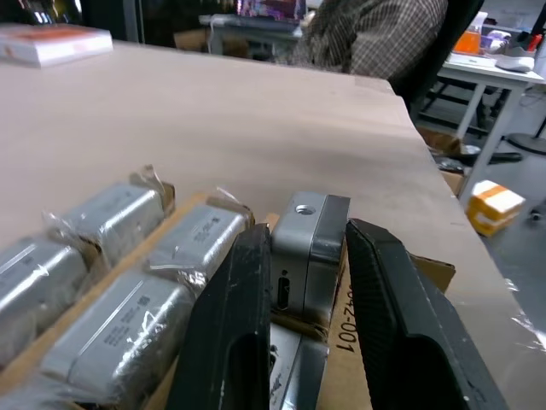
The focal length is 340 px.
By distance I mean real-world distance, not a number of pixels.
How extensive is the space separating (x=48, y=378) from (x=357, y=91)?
55.9 cm

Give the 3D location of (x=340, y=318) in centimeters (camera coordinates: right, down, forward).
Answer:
(2.4, 4.0, 12.1)

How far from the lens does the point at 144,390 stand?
93 mm

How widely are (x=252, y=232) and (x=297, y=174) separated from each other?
0.657ft

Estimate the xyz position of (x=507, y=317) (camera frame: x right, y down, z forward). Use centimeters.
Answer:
(12.9, 6.1, 18.4)

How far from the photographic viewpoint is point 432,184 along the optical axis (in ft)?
0.989

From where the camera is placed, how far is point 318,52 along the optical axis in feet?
2.974

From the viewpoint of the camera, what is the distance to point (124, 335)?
9.7 centimetres

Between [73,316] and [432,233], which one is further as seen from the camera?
[432,233]

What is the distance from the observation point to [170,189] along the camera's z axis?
6.74 inches

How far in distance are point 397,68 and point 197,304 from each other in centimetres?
86.5

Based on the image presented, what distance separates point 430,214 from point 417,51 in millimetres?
677

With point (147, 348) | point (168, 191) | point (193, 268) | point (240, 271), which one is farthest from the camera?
point (168, 191)

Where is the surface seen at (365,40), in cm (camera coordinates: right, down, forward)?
(21.5, -38.7, 77.7)

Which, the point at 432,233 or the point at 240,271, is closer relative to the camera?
the point at 240,271

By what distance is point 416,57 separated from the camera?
79.4cm

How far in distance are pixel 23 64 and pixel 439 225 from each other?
575mm

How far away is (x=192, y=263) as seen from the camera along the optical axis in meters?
0.124

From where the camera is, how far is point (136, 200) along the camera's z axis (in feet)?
0.508

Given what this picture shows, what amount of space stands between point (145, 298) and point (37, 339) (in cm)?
3.3

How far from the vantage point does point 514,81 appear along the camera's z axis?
1085 millimetres

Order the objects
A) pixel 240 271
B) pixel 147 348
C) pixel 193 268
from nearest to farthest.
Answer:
1. pixel 240 271
2. pixel 147 348
3. pixel 193 268

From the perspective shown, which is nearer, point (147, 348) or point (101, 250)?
point (147, 348)
